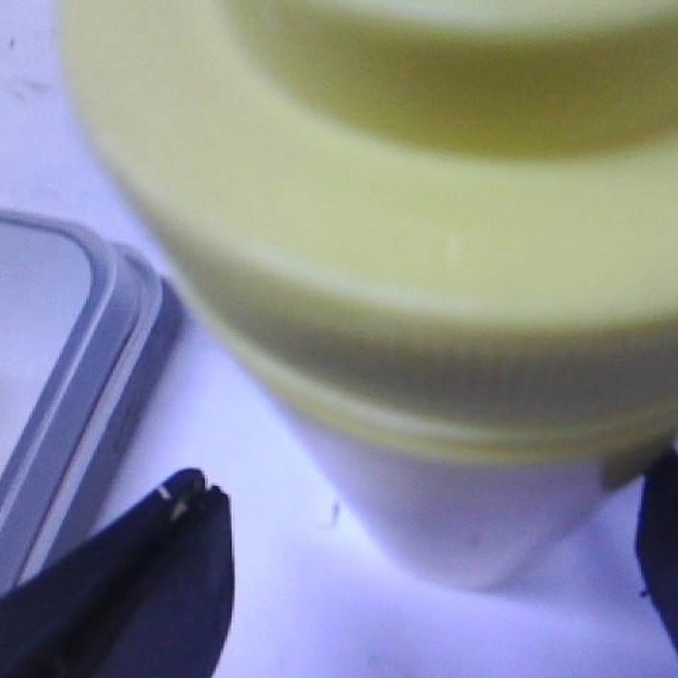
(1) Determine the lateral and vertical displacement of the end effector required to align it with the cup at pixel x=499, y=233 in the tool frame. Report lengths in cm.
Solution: Roughly 0.6 cm to the right and 5.3 cm up.
